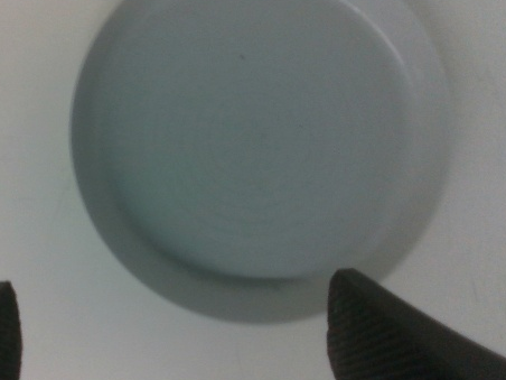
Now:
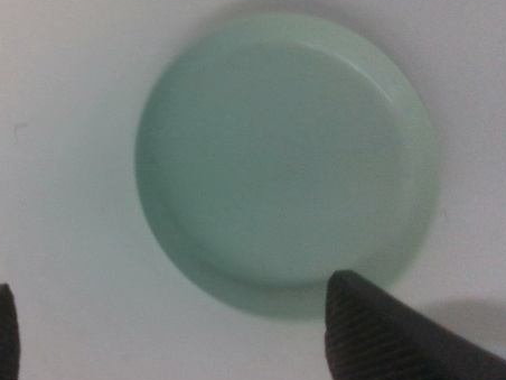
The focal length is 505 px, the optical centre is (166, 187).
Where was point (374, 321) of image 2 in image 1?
on the gripper
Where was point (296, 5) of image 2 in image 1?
out of view
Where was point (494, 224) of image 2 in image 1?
out of view
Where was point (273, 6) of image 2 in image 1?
out of view
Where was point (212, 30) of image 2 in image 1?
out of view
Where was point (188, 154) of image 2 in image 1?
out of view
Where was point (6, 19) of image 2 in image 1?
out of view
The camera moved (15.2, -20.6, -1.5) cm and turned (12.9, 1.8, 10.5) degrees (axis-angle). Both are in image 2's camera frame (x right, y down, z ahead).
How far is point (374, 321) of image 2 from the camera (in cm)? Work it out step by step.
Match in image 1: it moves with the camera, so can't triangulate
Estimated depth: about 9.5 cm
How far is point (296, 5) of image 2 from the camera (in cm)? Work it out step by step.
Match in image 1: out of view, so can't triangulate
Estimated depth: about 34.5 cm
